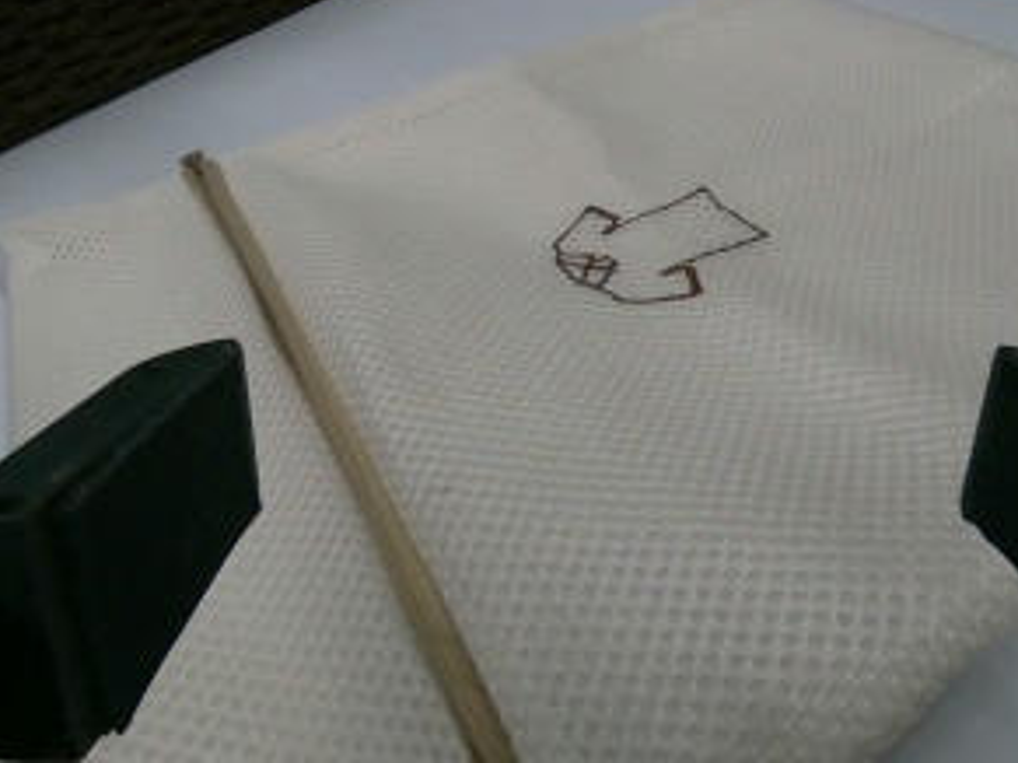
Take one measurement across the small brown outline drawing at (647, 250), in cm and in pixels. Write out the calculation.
True size ≈ 6.6 cm
Opposite edges: (561, 267), (761, 230)
Size in pixels = √((761 - 561)² + (267 - 230)²) = 203 px
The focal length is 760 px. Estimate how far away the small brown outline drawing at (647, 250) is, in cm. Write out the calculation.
Distance = focal length × true size / size in pixels = 760 × 6.6 / 203 = 24.7 cm
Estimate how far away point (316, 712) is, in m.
0.149
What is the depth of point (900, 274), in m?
0.225
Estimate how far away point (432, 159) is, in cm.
29.6
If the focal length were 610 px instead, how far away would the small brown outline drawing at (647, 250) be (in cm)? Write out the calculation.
Distance = focal length × true size / size in pixels = 610 × 6.6 / 203 = 19.8 cm
